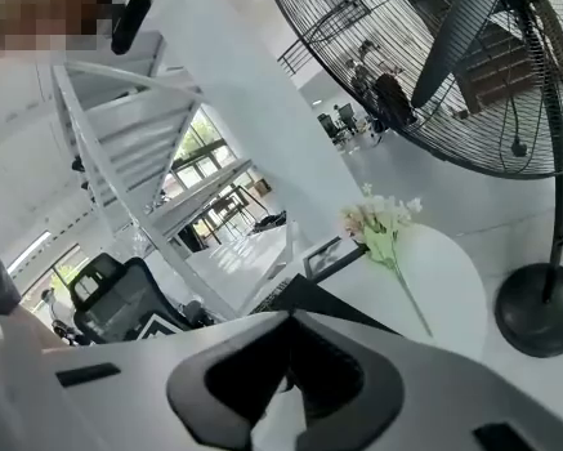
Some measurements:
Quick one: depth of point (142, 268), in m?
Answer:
0.934 meters.
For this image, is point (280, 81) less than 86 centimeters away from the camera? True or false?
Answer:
True.
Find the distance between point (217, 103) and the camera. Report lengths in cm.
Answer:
64.6 centimeters.
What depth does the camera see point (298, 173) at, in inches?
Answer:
27.0 inches.
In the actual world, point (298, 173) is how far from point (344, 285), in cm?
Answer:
45.1 centimeters.
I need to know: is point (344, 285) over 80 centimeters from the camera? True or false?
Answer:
False.
